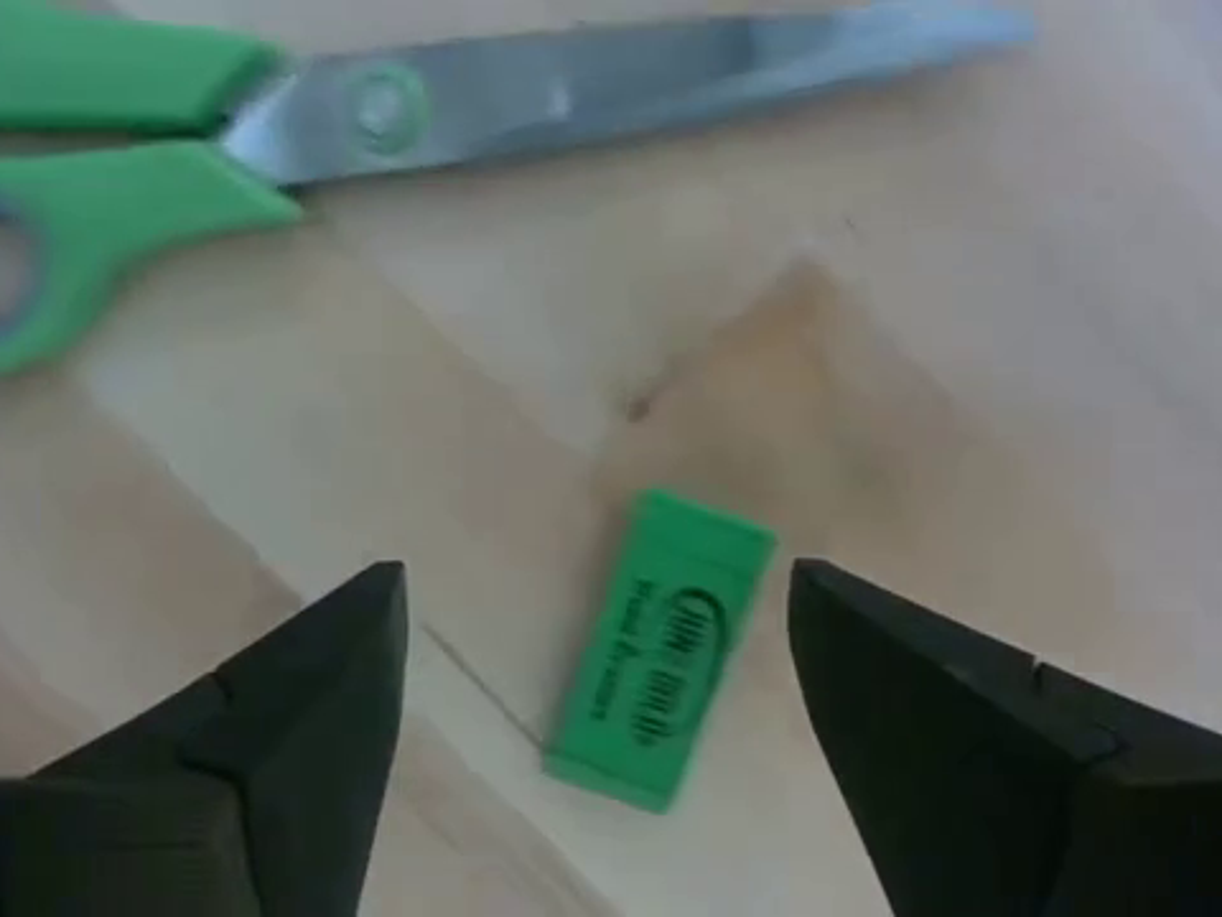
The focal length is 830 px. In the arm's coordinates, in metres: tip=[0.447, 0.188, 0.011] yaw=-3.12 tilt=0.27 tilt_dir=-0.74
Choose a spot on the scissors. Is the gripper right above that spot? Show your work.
Scissors: pixel (64, 154)
Going straight down, the gripper lands at: (636, 570)
Gap right in the picture ≈ -0.089 m
Gap up in the picture ≈ 0.060 m
Picture right, in the arm's axes = (cos(yaw), sin(yaw)) = (cos(-3.12), sin(-3.12)) = (-1.000, -0.022)
Picture up, in the arm's axes = (-sin(yaw), cos(yaw)) = (0.022, -1.000)
Move = gap right × picture right + gap up × picture up = -0.089 × (-1.000, -0.022) + 0.060 × (0.022, -1.000) = (0.090, -0.058) m
Target = tip + move = (0.447, 0.188) + (0.090, -0.058) = (0.537, 0.130) m
Length of the move = √(0.090² + (-0.058)²) = 0.107 m
Lined up (within 0.02 m)? 0.107 ≥ 0.02, so no
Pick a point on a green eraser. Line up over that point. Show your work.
Green eraser: pixel (660, 648)
Going straight down, the gripper lands at: (636, 570)
Gap right in the picture ≈ 0.004 m
Gap up in the picture ≈ -0.012 m
Picture right, in the arm's axes = (cos(yaw), sin(yaw)) = (cos(-3.12), sin(-3.12)) = (-1.000, -0.022)
Picture up, in the arm's axes = (-sin(yaw), cos(yaw)) = (0.022, -1.000)
Move = gap right × picture right + gap up × picture up = 0.004 × (-1.000, -0.022) + (-0.012) × (0.022, -1.000) = (-0.004, 0.012) m
Target = tip + move = (0.447, 0.188) + (-0.004, 0.012) = (0.443, 0.200) m
Length of the move = √((-0.004)² + 0.012²) = 0.013 m
Lined up before the move (within 0.02 m)? 0.013 < 0.02, so yes
